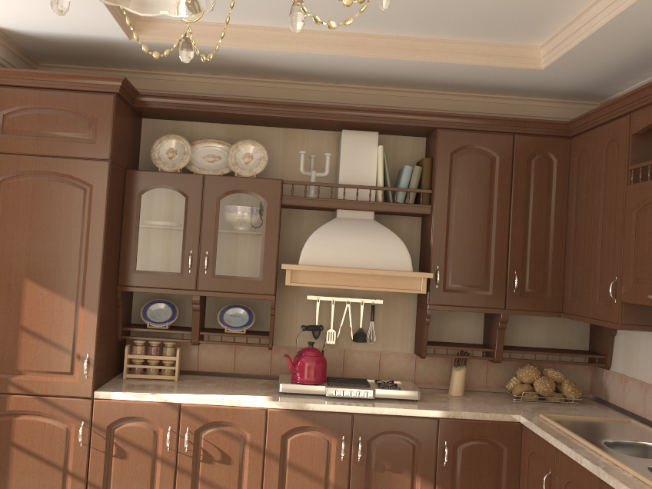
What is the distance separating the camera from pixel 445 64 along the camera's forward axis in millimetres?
3323

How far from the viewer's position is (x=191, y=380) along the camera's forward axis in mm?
3576

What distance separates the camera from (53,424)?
3.14 metres

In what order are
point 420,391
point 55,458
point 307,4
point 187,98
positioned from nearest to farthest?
point 307,4
point 55,458
point 187,98
point 420,391

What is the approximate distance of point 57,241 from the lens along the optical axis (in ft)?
10.4

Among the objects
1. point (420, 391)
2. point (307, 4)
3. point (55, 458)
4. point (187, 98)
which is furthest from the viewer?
point (420, 391)

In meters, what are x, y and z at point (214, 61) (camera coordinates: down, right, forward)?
(-0.94, -0.58, 3.50)

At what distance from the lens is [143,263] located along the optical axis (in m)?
3.48

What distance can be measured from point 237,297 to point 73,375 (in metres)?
0.87

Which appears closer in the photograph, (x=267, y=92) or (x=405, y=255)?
(x=405, y=255)

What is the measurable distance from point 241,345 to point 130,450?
86 centimetres

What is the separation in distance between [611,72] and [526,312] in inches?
49.5

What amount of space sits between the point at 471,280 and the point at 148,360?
1739 mm

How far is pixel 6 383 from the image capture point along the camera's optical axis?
10.3 feet

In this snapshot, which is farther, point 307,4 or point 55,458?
point 55,458

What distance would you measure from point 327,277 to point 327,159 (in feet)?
2.18

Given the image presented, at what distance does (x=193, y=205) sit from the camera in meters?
3.49

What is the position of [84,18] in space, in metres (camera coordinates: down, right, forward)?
(-0.99, -1.06, 2.94)

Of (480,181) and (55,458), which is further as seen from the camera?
(480,181)

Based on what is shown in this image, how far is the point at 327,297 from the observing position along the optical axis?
379 cm

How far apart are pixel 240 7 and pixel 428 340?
80.4 inches

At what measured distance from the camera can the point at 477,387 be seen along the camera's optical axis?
152 inches

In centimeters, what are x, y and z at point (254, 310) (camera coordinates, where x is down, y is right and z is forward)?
(37, -40, 380)
